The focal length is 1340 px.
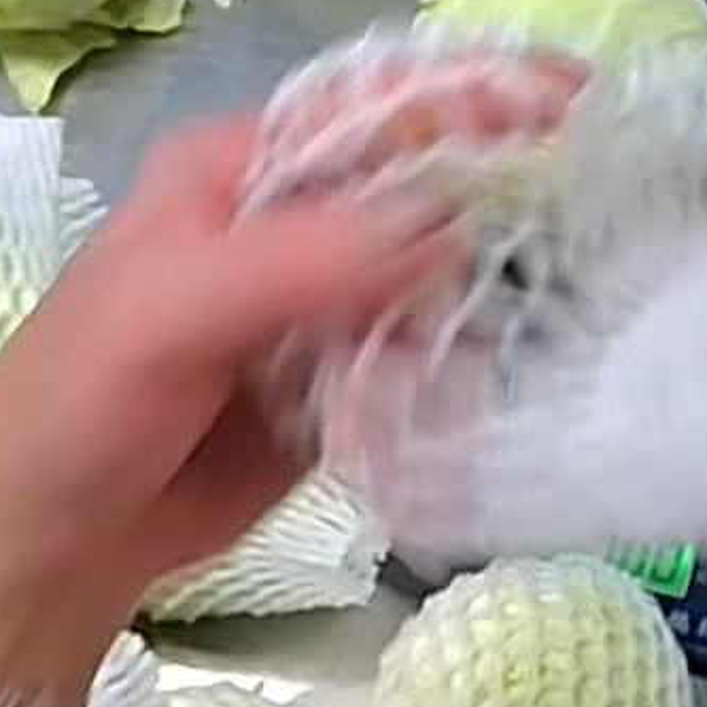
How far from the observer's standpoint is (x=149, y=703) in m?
0.442

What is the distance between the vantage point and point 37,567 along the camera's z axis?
26.4 centimetres

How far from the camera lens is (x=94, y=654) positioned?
11.38 inches

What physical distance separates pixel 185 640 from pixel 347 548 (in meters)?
0.130

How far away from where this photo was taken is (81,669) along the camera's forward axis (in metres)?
0.287

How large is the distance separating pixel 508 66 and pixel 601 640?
31.2 centimetres

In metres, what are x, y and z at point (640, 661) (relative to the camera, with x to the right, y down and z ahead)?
(0.103, 0.110, 0.491)

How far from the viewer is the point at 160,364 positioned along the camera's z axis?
0.234m

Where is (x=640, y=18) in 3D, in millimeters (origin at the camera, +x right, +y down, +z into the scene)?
(102, -119, 468)

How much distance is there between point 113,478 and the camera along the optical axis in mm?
253

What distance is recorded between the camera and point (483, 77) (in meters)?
0.226

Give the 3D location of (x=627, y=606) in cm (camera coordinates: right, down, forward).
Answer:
(10.2, 9.3, 50.5)

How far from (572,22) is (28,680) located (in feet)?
0.981

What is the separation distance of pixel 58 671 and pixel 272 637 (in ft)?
1.076

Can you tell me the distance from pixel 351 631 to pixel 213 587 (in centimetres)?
9.1

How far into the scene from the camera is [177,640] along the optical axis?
0.607 m

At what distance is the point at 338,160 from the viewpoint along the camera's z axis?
23.6cm
